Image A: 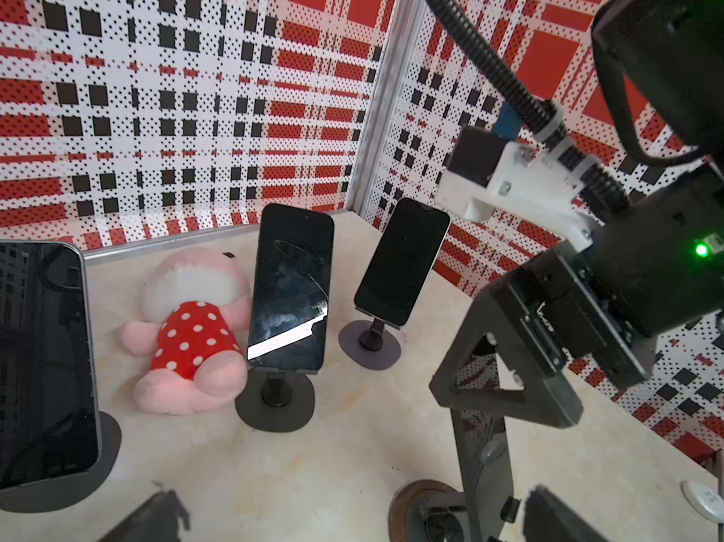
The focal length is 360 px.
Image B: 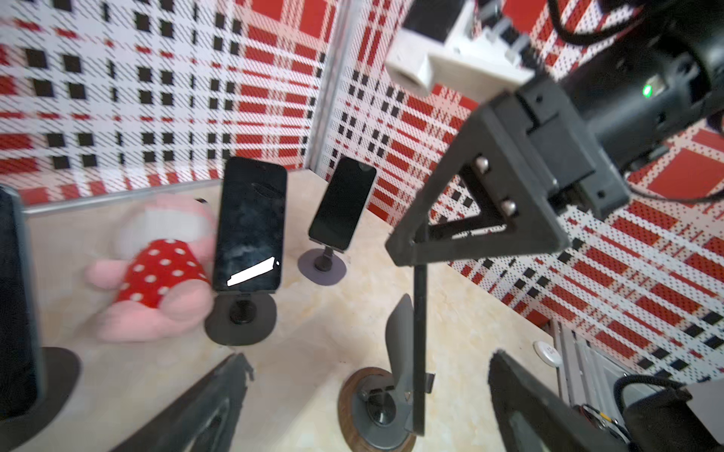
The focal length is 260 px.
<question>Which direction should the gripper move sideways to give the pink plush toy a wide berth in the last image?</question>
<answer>Right</answer>
